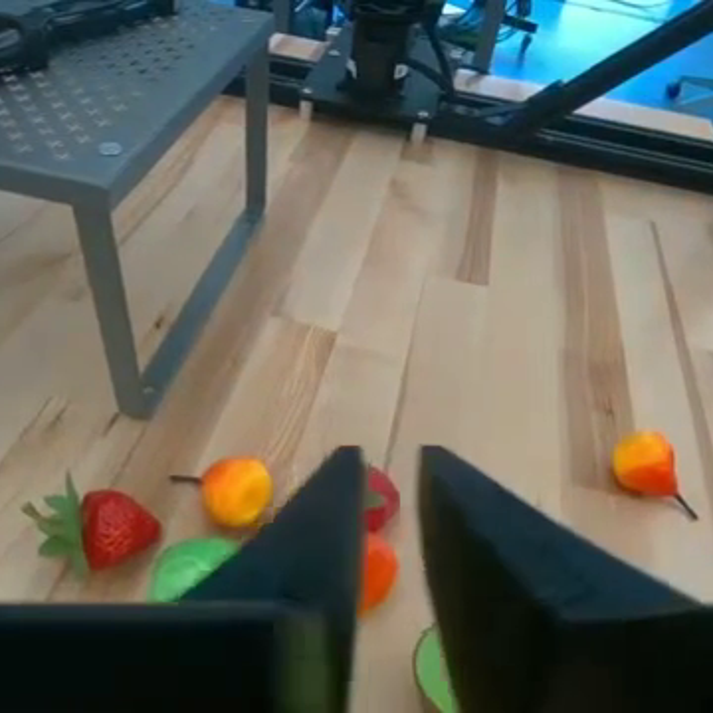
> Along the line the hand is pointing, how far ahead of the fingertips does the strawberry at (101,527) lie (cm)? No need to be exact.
Roughly 12 cm.
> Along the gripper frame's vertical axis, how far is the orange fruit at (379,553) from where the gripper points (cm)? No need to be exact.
Shift 10 cm down.
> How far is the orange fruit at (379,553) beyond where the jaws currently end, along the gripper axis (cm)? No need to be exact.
Something like 12 cm.
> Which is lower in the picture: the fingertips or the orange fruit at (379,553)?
In the picture, the orange fruit at (379,553) appears lower than the fingertips.
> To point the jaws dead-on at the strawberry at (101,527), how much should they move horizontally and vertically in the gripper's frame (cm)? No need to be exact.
Shift 10 cm left and 9 cm down.
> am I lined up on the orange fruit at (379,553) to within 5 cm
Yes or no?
No
